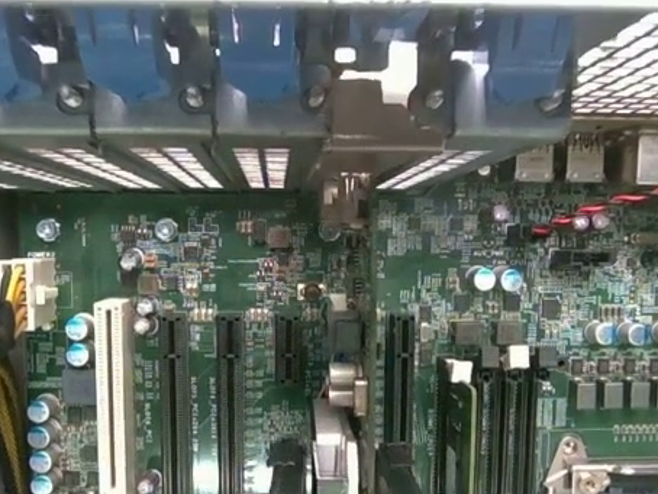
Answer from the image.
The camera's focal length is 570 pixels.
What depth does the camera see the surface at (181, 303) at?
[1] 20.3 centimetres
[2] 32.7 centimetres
1
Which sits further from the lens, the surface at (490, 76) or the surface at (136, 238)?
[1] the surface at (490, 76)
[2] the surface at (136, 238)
2
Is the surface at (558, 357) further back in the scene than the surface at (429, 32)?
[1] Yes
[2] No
1
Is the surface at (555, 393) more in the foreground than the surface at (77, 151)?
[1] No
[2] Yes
1
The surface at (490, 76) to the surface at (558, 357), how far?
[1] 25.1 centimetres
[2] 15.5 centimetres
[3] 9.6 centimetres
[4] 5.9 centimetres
2
